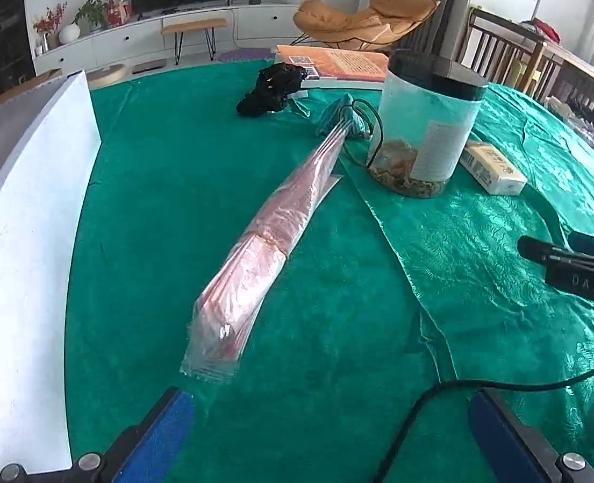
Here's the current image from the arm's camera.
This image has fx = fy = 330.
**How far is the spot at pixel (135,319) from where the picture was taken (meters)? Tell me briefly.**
The distance from the camera to the spot at pixel (135,319) is 0.188 meters.

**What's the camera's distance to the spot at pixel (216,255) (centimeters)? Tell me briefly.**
The camera is separated from the spot at pixel (216,255) by 22.5 centimeters.

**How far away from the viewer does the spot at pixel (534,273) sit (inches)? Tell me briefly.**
Seen from the camera, the spot at pixel (534,273) lies at a depth of 9.2 inches.

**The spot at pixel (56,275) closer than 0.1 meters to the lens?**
No

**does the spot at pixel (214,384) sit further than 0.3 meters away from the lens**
No

